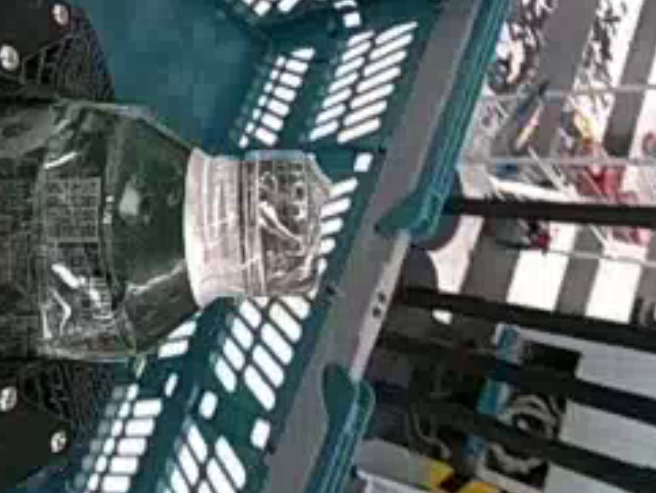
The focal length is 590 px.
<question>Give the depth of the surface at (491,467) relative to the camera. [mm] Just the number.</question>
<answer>2078</answer>
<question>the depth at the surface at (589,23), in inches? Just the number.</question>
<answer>104.5</answer>
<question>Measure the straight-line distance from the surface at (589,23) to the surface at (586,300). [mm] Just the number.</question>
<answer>1317</answer>
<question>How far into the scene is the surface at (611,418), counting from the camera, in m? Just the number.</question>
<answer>1.920</answer>
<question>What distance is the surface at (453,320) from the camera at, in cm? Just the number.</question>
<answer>219.0</answer>
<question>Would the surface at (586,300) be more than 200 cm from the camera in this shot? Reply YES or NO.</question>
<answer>YES.</answer>
